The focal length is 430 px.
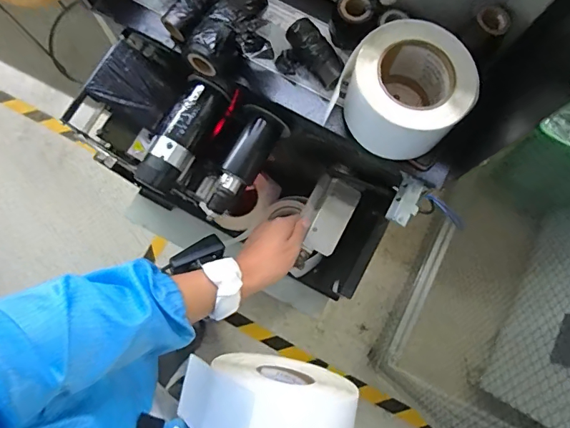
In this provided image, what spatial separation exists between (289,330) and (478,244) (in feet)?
2.193

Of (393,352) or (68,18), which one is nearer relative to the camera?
(393,352)

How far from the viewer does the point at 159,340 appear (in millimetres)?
475

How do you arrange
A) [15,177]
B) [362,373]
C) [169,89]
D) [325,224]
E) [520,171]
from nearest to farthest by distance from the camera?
[169,89] → [325,224] → [520,171] → [362,373] → [15,177]

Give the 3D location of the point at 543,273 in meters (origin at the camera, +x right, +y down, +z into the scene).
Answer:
(0.726, 0.165, 1.187)

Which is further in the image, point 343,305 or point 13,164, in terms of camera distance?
point 13,164

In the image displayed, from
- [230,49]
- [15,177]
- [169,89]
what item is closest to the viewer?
[230,49]

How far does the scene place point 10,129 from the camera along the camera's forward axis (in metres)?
1.572

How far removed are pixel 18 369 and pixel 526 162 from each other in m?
1.301

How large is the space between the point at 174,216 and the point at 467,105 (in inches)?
25.26

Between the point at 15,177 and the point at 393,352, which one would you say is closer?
the point at 393,352

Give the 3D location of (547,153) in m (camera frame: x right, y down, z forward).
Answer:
(0.758, -0.174, 1.198)

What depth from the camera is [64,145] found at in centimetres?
151.5

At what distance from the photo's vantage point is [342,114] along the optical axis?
1.639 ft

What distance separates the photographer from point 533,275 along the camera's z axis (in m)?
1.224

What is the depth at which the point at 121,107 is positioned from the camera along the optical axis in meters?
0.538

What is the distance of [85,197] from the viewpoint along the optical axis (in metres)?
1.495

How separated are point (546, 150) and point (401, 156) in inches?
37.41

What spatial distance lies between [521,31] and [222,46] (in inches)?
12.21

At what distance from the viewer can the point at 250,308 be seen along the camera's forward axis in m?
1.436

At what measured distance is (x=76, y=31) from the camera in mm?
1625

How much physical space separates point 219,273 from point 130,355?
121mm

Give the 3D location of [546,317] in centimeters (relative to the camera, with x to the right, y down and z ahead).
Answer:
(67.3, 26.5, 109.4)
